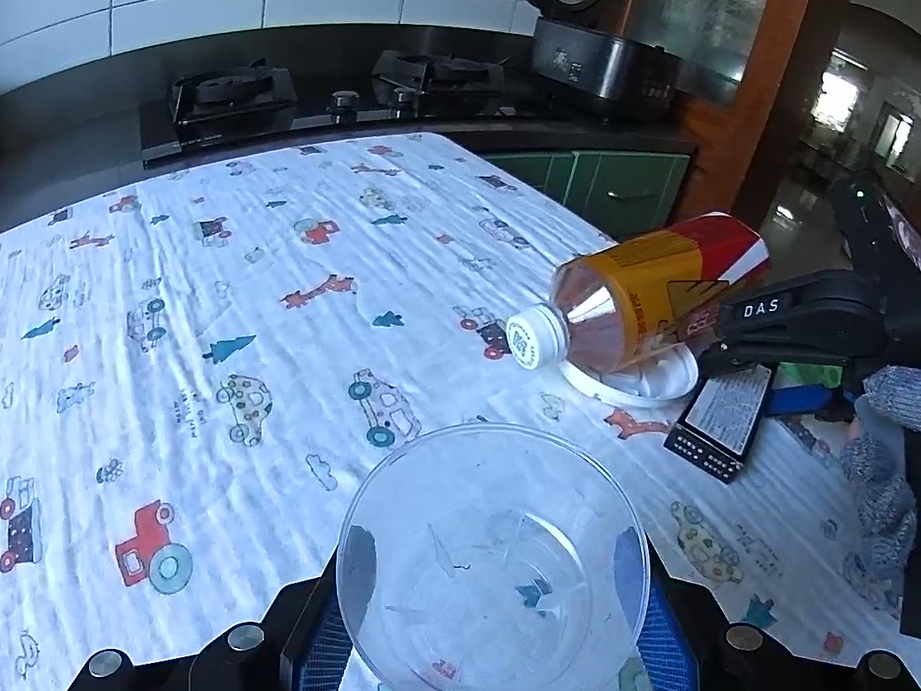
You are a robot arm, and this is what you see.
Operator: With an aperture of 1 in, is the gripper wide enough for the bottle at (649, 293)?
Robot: no
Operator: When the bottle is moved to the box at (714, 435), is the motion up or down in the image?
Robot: down
